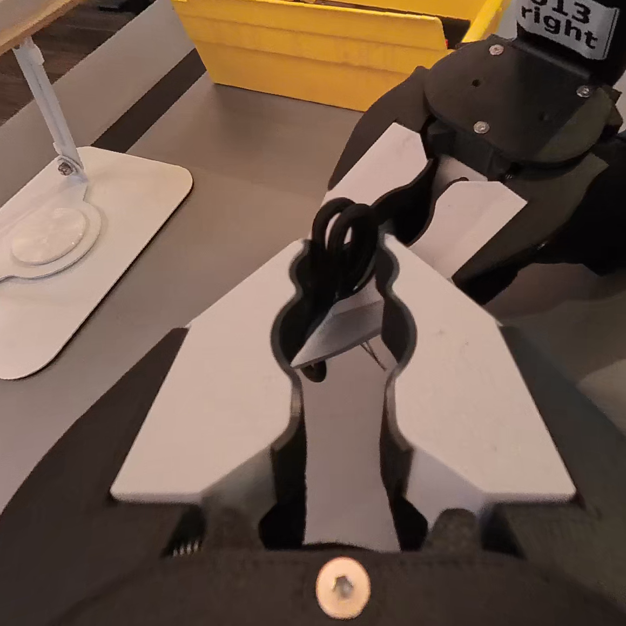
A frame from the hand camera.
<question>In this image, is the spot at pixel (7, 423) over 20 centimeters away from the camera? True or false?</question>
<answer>True</answer>
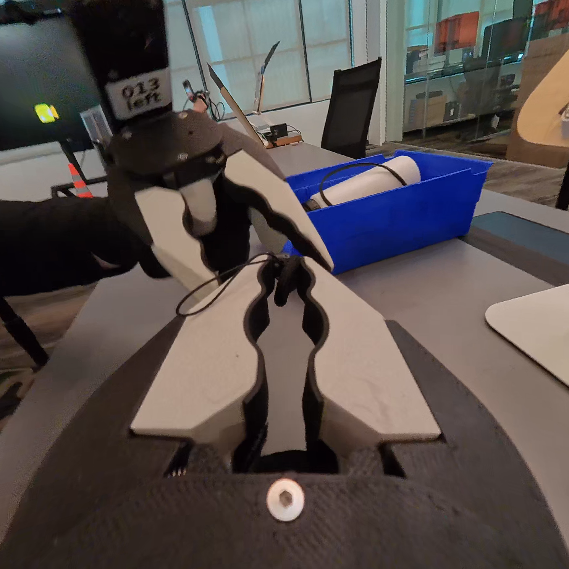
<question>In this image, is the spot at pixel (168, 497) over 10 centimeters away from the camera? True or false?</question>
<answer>False</answer>
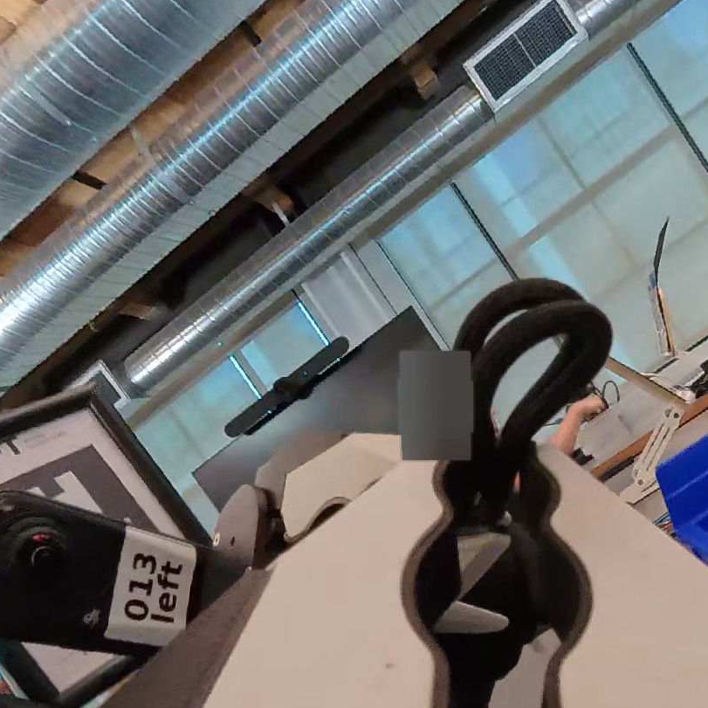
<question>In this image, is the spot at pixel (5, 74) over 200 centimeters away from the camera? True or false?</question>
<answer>True</answer>
